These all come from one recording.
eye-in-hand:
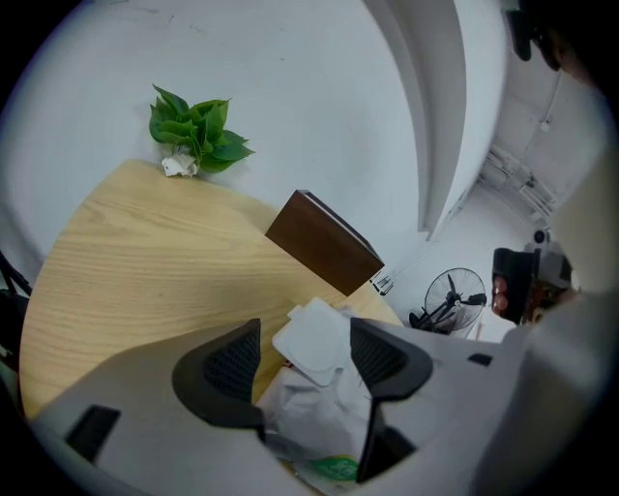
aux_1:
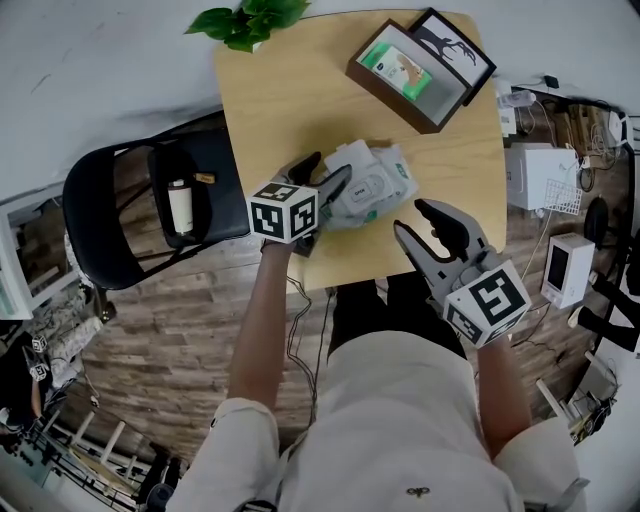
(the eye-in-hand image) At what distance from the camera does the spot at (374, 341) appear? 6.3 cm
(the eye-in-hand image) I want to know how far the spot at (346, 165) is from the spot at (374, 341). 50.2 cm
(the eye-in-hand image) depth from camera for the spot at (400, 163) 56.9 cm
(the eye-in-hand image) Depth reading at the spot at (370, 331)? 6.8 cm
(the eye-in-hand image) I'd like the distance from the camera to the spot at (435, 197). 100.9 cm
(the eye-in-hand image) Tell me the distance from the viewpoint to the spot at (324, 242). 24.6 cm
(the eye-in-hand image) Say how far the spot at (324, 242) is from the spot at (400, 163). 65.3 cm
